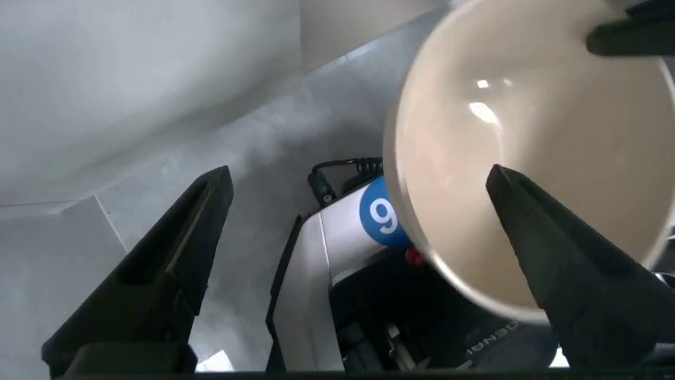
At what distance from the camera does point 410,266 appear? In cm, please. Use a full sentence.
From the lens, point 410,266 is about 46.2 centimeters away.
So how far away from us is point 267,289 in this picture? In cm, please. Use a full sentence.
The z-distance from the camera to point 267,289 is 67.9 centimeters.
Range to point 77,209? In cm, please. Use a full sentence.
Measured from the camera, point 77,209 is 57.2 centimeters away.
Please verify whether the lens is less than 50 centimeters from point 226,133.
no
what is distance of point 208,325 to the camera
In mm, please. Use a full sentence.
Measured from the camera, point 208,325 is 668 millimeters away.
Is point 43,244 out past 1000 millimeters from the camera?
no
